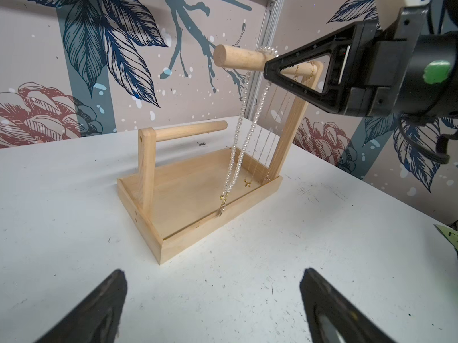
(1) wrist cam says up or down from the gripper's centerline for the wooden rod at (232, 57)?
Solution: Up
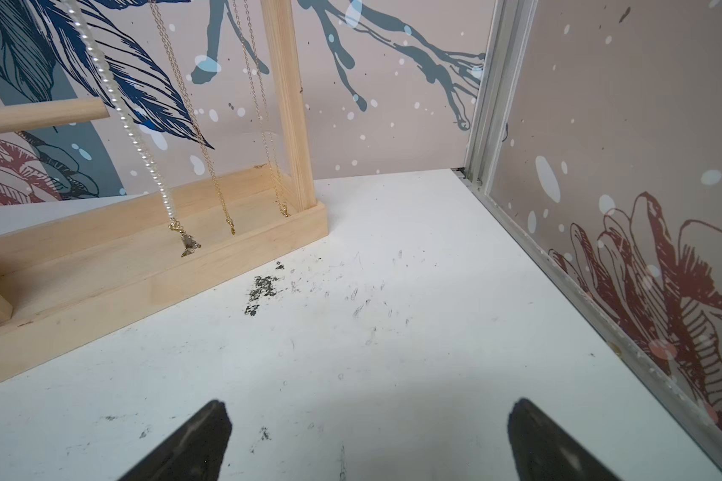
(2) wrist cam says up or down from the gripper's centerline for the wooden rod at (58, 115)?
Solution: Up
